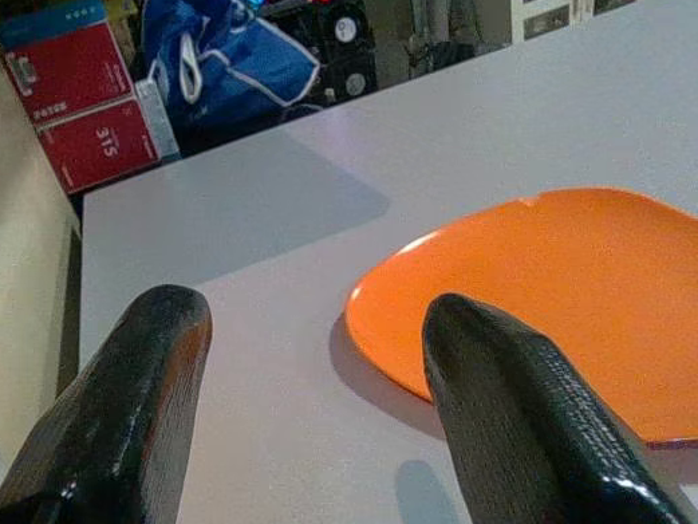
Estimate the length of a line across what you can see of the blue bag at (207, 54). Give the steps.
Actual size: about 27.8 cm
Opposite edges: (146, 54), (311, 54)
Apparent size = 311 - 146 = 165 px
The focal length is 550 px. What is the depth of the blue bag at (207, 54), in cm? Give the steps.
Depth = focal length * actual size / apparent size = 550 * 27.8 / 165 = 92.7 cm
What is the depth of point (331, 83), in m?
1.139
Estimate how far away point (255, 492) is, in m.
0.265
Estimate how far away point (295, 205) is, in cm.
55.7
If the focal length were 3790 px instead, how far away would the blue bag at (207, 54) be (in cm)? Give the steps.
Depth = focal length * actual size / apparent size = 3790 * 27.8 / 165 = 638.6 cm
